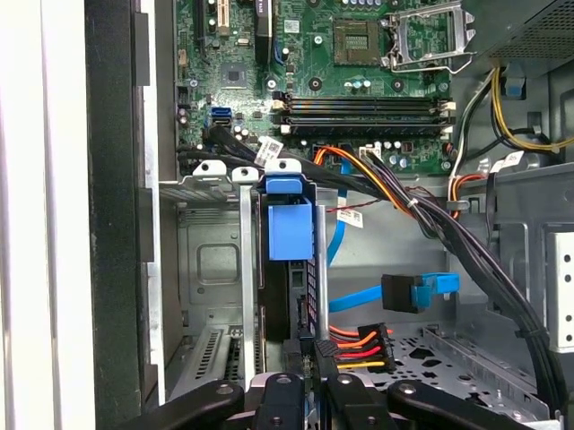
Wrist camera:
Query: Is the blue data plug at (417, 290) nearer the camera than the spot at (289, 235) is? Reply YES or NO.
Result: NO
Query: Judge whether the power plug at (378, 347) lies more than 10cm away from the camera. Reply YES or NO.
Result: YES
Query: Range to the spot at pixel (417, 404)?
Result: around 9.3cm
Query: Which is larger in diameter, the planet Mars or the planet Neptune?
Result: Neptune is larger in diameter than Mars.
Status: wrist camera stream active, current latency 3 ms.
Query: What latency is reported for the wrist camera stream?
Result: The reported latency is 3 ms.
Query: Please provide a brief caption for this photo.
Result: Open computer case seen from above
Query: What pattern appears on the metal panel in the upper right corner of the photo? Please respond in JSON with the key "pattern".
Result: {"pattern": "a grid of small perforations"}
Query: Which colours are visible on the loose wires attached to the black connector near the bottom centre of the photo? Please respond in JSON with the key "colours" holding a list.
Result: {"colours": ["orange", "red", "yellow"]}
